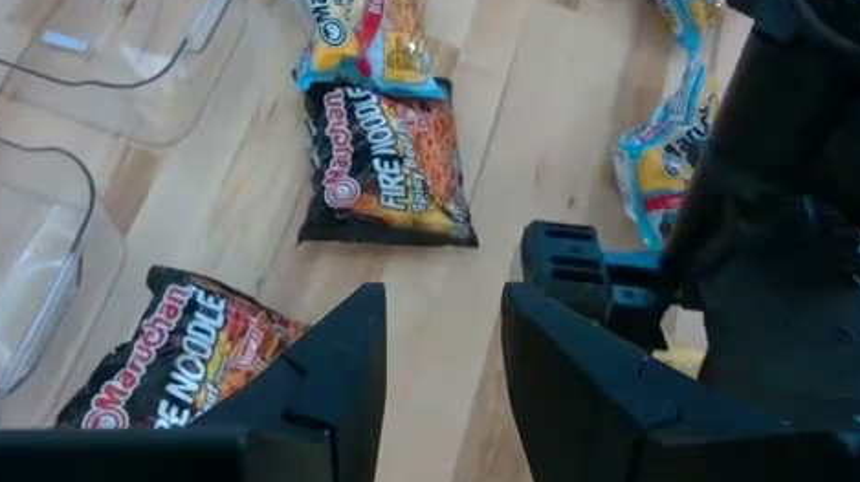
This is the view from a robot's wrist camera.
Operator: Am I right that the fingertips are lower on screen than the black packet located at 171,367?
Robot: no
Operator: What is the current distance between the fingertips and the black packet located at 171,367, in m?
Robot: 0.270
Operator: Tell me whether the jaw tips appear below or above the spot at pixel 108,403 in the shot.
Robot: above
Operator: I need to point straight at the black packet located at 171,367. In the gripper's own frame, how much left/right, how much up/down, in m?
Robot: left by 0.133, down by 0.144
